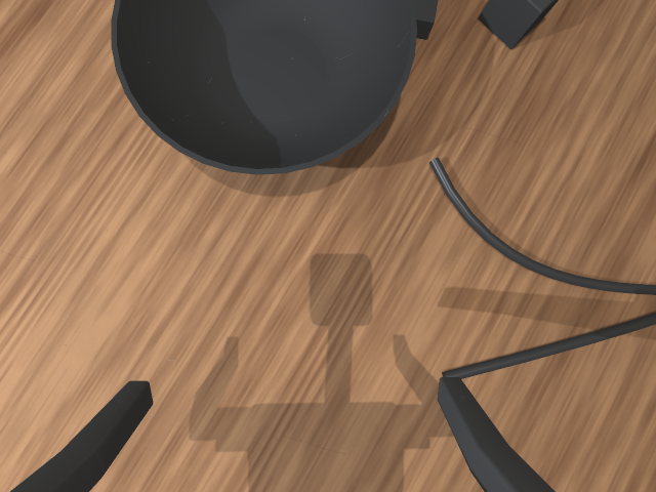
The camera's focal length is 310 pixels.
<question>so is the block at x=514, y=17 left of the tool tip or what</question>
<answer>no</answer>
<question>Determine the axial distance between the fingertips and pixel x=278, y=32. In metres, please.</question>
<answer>roughly 0.156 metres</answer>
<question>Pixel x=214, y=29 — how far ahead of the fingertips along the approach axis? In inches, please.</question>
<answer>roughly 6.0 inches</answer>
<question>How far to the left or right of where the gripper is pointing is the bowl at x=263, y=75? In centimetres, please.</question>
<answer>left 3.0 centimetres</answer>
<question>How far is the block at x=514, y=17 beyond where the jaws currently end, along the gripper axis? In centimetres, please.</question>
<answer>roughly 14.3 centimetres</answer>
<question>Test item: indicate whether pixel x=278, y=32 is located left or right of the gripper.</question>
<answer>left</answer>
